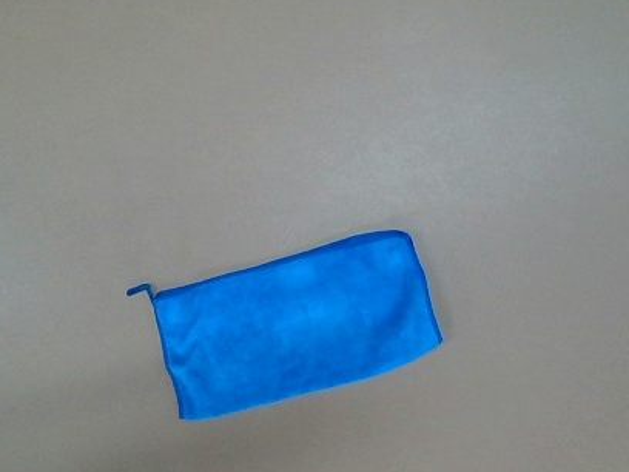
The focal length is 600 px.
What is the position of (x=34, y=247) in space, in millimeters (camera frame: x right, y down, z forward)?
(-300, 13, 651)

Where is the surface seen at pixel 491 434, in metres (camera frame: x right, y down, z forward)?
(0.193, 0.216, 0.628)

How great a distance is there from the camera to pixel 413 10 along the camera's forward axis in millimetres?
636

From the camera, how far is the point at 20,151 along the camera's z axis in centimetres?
65.2

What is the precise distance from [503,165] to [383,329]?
21.4 cm

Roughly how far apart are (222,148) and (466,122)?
0.257 m

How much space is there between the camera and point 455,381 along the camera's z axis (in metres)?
0.631

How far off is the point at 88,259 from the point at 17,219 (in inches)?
3.42

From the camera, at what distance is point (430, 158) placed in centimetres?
63.4

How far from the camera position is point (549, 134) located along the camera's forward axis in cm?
62.8

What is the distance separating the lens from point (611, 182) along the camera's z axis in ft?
2.047

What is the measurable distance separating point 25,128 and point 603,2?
2.031ft

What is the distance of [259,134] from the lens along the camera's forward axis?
64.3 cm

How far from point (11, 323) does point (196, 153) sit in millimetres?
274

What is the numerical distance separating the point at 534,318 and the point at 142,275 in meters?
0.424

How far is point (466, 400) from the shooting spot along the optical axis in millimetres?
630

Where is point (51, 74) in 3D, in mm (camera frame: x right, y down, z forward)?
(-276, -168, 652)

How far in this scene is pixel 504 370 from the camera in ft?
2.060
